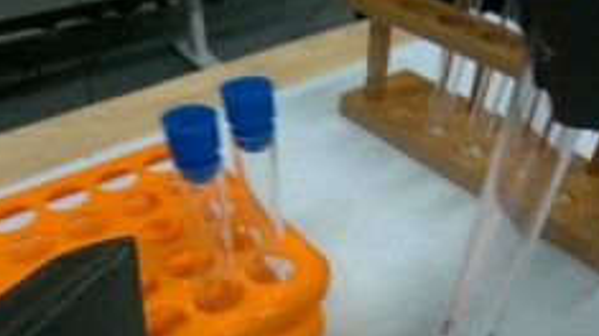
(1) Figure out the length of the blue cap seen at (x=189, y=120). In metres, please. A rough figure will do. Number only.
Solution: 0.02
